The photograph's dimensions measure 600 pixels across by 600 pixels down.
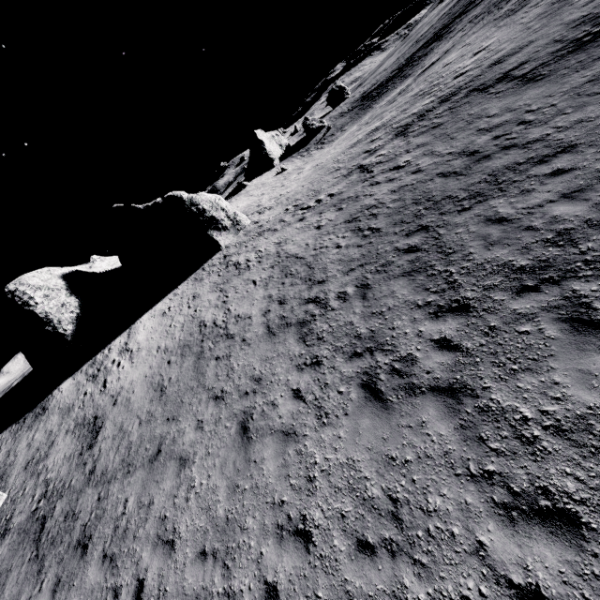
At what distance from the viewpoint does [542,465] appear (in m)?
4.29

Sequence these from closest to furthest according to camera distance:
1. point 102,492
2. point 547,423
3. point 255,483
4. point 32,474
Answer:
point 547,423, point 255,483, point 102,492, point 32,474

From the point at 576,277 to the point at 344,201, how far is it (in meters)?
12.5

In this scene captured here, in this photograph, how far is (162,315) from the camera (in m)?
20.9

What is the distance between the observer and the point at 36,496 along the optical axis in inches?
513

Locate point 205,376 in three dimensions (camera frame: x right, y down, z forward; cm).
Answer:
(-386, 313, 1230)

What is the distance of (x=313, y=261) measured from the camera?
13852 mm

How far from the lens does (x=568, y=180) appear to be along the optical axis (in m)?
7.54

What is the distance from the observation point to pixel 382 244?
11188mm

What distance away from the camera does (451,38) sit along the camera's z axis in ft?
121

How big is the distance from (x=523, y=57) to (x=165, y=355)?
2315 cm

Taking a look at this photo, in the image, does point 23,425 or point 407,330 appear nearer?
point 407,330

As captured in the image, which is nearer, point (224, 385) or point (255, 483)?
point (255, 483)

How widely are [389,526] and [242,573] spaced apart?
10.7 ft

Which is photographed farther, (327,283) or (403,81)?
(403,81)

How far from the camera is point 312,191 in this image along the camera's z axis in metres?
22.4

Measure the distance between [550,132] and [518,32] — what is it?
544 inches

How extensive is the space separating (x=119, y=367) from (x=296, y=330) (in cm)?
1359

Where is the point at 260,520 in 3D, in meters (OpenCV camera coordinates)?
(-0.86, 4.78, 6.49)

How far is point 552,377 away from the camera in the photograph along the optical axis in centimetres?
494

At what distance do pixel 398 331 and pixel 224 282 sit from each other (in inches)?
536

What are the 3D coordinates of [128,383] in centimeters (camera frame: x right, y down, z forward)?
(-921, 451, 1614)

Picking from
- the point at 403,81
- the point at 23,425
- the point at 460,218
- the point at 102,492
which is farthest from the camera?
the point at 403,81
